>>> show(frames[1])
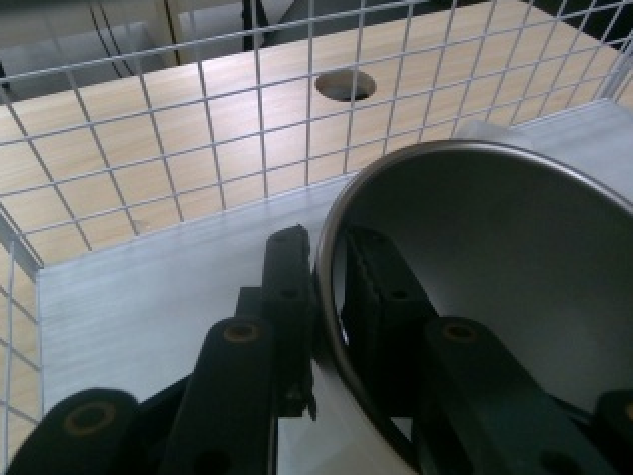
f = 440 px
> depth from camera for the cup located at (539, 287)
168mm
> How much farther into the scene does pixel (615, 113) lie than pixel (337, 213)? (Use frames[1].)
210mm
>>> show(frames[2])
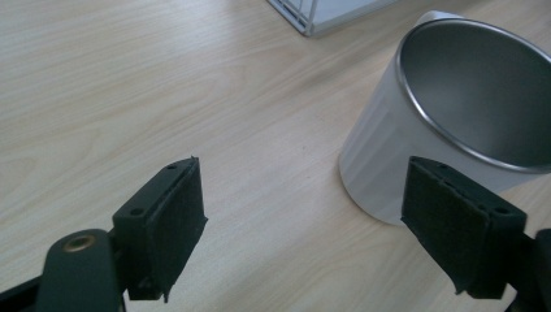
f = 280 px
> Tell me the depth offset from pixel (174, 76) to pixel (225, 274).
-65mm
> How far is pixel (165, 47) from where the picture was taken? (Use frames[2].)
248mm
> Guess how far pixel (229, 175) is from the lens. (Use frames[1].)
277mm
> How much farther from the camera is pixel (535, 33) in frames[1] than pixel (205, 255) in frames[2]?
244mm
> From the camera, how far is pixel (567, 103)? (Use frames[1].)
334mm
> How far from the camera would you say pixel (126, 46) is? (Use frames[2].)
244mm
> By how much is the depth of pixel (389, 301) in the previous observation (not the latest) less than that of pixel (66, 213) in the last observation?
95mm
